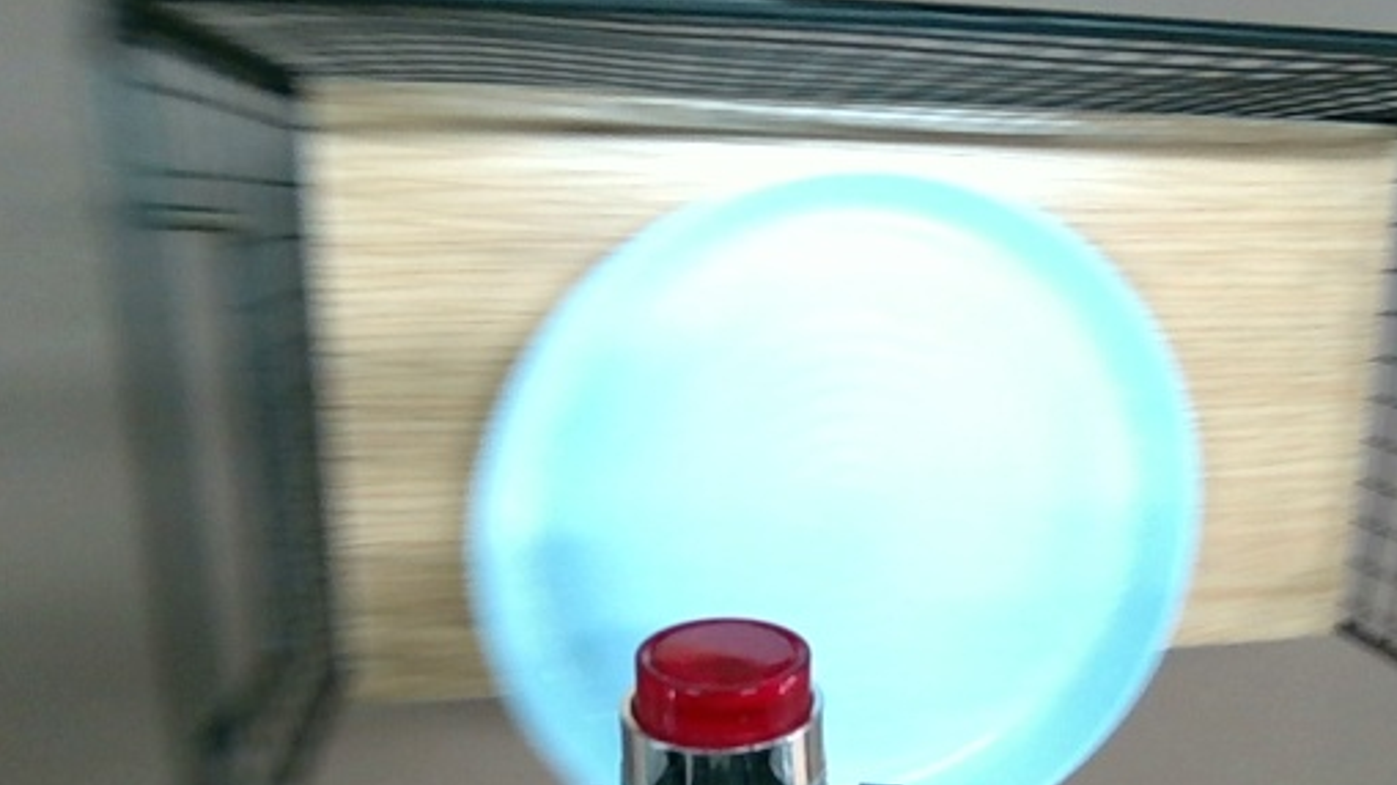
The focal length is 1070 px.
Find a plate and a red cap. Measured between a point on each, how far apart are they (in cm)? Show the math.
Plate: pixel (871, 413), depth ≈ 29.1 cm
Red cap: pixel (723, 682), depth ≈ 13.5 cm
Offset in the image plane ≈ 4.9 cm
Depth offset = 29.1 - 13.5 = 15.6 cm
Total distance = sqrt(offset in the image plane^2 + depth offset^2) = sqrt(4.9^2 + 15.6^2) = 16.4 cm
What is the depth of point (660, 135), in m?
0.265
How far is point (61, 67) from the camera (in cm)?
36.7
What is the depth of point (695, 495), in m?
0.286
